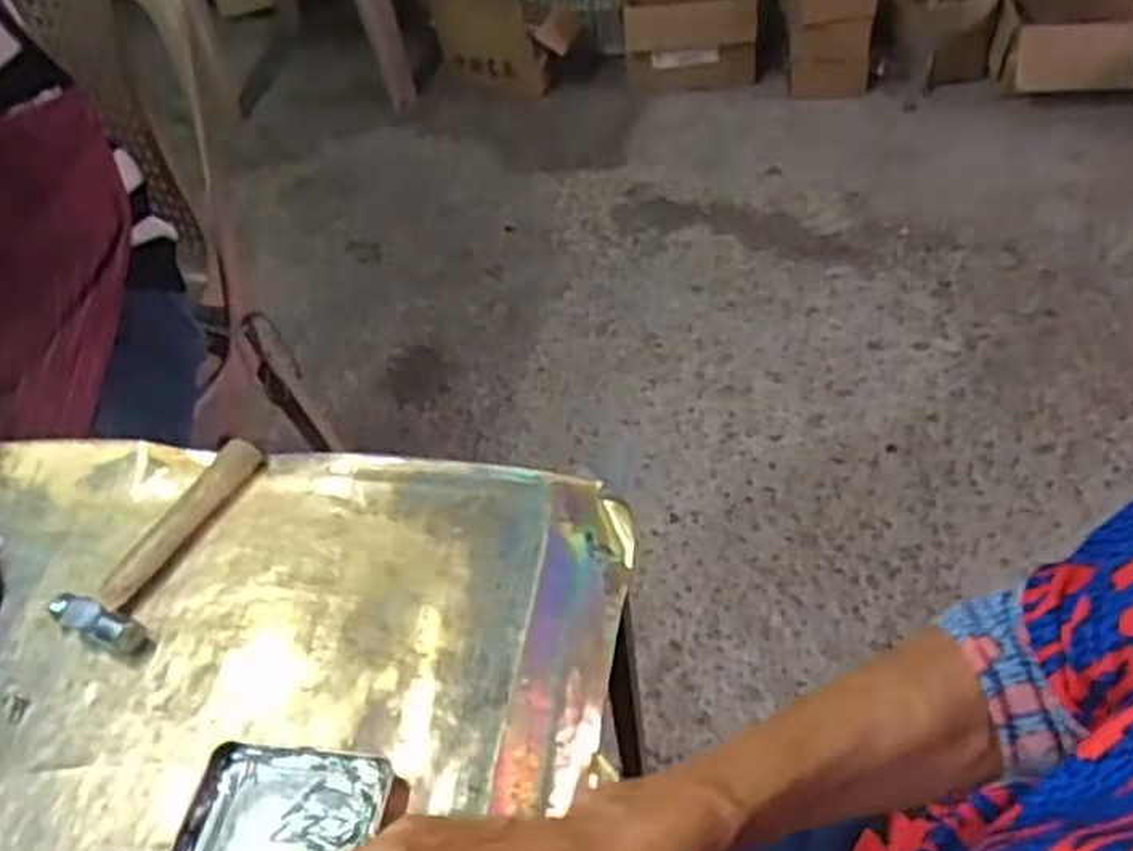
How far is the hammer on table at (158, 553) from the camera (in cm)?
59.8
